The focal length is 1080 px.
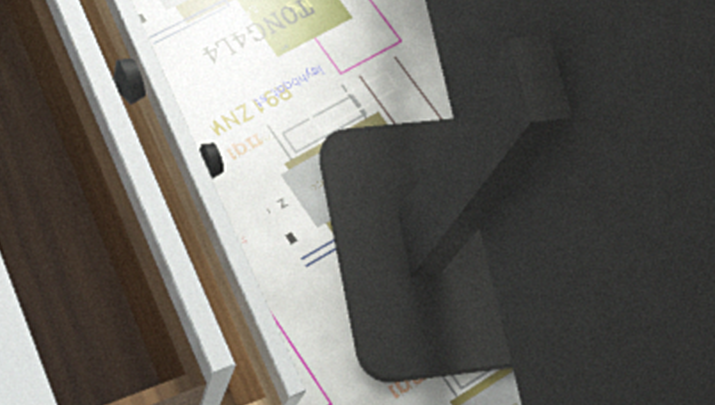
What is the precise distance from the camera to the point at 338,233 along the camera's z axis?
34.80 inches

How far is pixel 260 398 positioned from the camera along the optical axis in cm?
71.4

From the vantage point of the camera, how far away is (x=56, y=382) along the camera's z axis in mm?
623

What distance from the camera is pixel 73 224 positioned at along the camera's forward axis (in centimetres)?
66.4

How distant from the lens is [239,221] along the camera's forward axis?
0.881 meters

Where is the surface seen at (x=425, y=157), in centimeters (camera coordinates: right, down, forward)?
(5.6, -3.7, 92.7)

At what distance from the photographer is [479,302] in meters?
0.885

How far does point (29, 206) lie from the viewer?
66.3 centimetres

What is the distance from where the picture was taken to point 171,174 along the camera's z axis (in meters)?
0.743

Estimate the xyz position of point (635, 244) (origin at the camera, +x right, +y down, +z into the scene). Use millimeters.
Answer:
(144, 23, 592)

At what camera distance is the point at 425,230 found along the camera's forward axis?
0.835 meters

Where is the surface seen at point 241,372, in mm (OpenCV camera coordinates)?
(-80, 118, 744)
